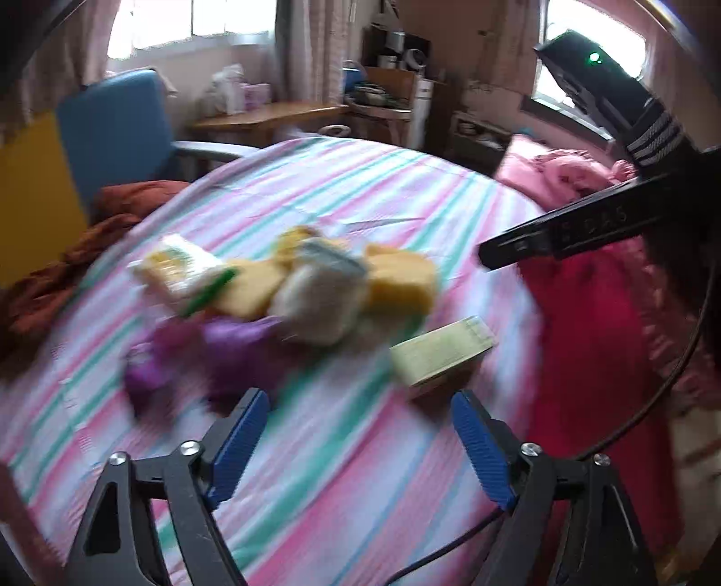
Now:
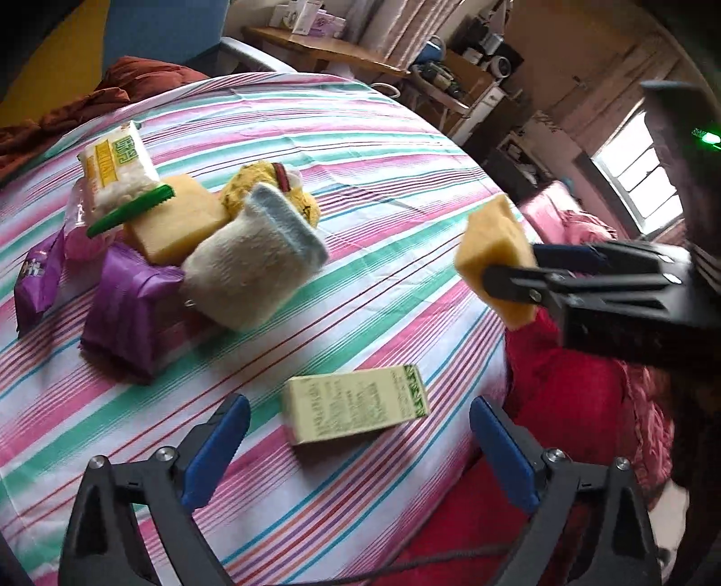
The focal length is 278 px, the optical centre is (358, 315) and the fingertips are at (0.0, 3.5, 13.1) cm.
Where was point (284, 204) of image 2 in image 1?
[327, 246]
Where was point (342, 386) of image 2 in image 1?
[426, 340]
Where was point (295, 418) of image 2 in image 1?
[406, 369]
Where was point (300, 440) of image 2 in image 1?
[416, 380]
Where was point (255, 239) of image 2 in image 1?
[320, 274]
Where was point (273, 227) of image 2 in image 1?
[328, 262]
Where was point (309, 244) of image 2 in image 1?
[355, 266]
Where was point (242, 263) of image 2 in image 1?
[320, 293]
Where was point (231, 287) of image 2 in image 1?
[318, 311]
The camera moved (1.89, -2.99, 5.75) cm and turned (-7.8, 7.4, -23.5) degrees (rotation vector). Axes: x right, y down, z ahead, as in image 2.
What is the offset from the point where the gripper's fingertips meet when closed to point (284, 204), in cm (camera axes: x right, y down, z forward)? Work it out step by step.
Match in image 1: (327, 246)
Lens distortion: too large to triangulate
Depth by eye ≈ 12.8 cm
Right of the camera ≈ -3.7 cm
Down from the camera ≈ -5.5 cm
Offset = (right, down, depth) - fingertips = (-3.7, -5.5, 12.8) - (0.0, 3.5, 13.1) = (-3.7, -9.0, -0.3) cm
Would the fingertips close on that exact spot? no
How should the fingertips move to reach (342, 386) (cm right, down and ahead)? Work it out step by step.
Match in image 1: (426, 340)
Lens distortion: small
Corrected for the turn = (426, 340) rotated by (7.8, -7.4, 23.5) degrees = (382, 320)
Parallax in y = 320 - 386 = -66 px
Pixels from centre = 320 - 315 = 5 px
Depth = (focal length × move down - pixels from centre × move ahead) / parallax = (278 × (-2.99) - 5 × 5.75) / (-66) = (-831.22 - 28.75) / (-66) = -859.97 / (-66) = 13.0 cm
Right of the camera = (x - centre x) × depth / focal length = (342 - 358) × 13.0 / 278 = -0.7 cm
Down from the camera = (y - centre y) × depth / focal length = (386 - 315) × 13.0 / 278 = 3.3 cm
Offset = (right, down, depth) - fingertips = (-0.7, 3.3, 13.0) - (0.0, 3.5, 13.1) = (-0.7, -0.2, -0.1) cm
Would the fingertips close on that exact spot? yes
